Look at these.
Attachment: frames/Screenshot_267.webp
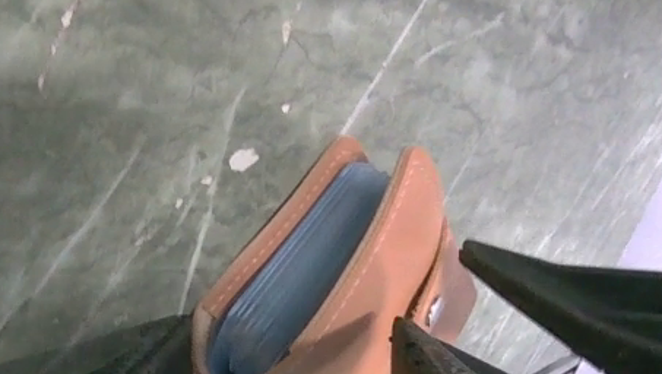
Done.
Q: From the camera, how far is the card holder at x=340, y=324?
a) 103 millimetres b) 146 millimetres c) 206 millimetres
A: b
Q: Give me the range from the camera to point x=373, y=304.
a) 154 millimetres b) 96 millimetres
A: a
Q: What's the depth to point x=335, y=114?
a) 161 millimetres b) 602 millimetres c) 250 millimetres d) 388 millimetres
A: a
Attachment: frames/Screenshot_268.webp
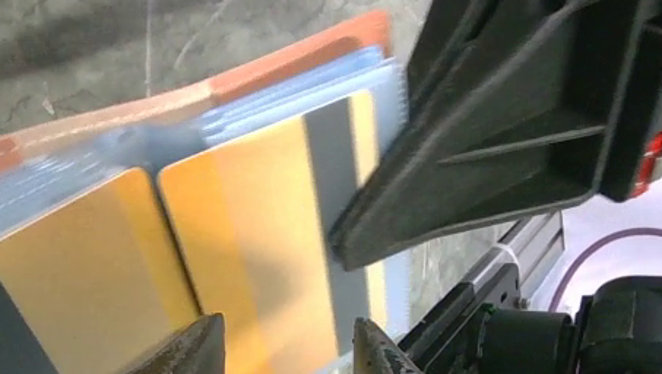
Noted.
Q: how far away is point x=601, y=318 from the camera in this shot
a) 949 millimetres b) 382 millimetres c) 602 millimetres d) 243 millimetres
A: b
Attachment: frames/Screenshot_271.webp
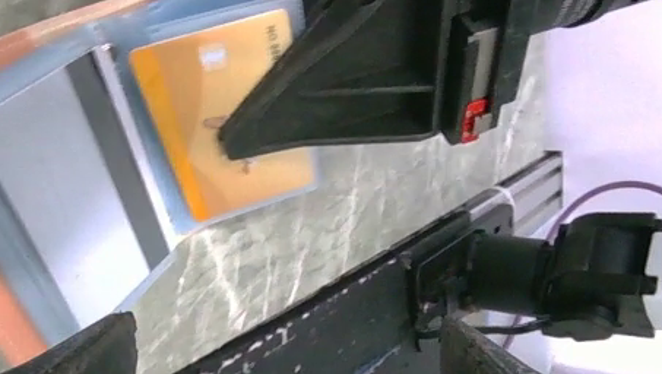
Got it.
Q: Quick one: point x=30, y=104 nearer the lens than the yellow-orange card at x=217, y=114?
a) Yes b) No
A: a
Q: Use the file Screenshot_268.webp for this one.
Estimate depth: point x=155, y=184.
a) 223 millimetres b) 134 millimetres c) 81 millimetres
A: b
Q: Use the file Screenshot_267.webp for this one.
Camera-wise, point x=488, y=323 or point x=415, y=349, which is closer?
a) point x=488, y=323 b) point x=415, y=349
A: b
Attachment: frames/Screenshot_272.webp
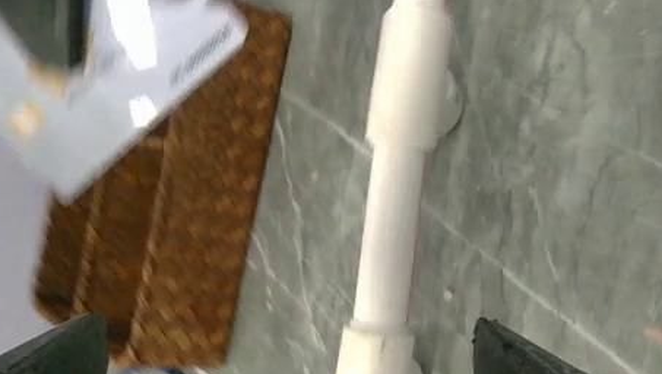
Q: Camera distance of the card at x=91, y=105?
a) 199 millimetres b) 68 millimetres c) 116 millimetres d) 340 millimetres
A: a
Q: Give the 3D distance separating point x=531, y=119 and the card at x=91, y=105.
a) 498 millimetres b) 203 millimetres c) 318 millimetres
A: b
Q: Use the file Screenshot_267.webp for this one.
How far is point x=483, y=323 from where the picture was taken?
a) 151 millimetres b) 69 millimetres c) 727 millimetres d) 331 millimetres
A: d
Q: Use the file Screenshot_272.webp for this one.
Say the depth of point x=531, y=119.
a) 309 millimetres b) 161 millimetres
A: a
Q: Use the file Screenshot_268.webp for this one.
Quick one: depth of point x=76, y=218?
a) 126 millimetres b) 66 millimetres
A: a
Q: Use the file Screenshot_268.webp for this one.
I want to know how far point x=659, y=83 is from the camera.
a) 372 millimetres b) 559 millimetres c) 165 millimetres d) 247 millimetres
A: c
